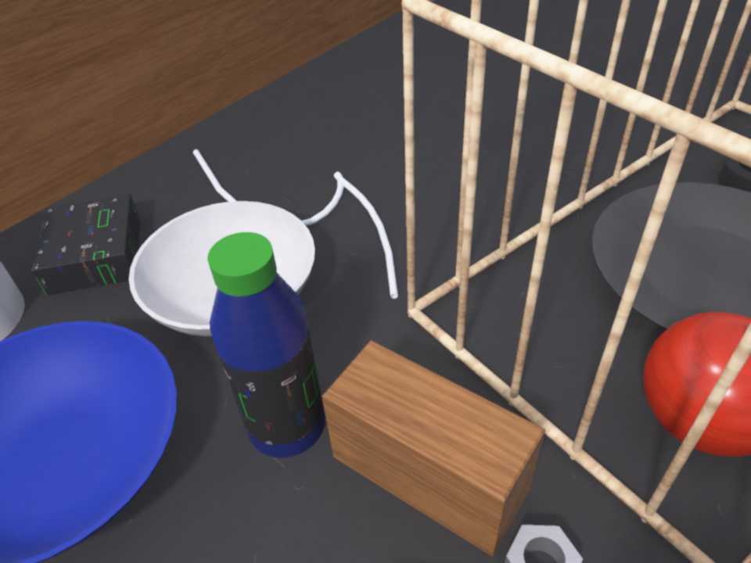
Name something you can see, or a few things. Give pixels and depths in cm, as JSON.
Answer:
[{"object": "block", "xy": [432, 443], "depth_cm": 30.7}]

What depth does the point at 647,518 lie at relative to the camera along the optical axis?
13.22 inches

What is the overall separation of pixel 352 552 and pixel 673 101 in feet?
1.76

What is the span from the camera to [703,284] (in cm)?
45.4

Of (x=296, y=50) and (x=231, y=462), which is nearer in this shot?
(x=231, y=462)

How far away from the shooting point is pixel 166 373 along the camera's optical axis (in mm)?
378

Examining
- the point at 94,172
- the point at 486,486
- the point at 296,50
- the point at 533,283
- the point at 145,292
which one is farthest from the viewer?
the point at 296,50

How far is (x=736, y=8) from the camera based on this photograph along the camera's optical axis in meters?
0.78

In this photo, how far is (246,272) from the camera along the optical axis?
0.932 feet

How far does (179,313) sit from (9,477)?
14.3 centimetres

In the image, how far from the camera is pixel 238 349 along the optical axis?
1.008 feet

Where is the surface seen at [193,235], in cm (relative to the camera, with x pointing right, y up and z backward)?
(-14.0, 3.5, -49.2)

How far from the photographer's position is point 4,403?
40.0cm

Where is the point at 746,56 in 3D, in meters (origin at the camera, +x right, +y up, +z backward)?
(0.402, 0.244, -0.690)

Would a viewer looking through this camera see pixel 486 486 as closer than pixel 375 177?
Yes

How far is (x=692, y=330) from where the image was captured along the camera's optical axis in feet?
1.13

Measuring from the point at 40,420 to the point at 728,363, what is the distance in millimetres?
384

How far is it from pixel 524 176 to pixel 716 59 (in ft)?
1.01
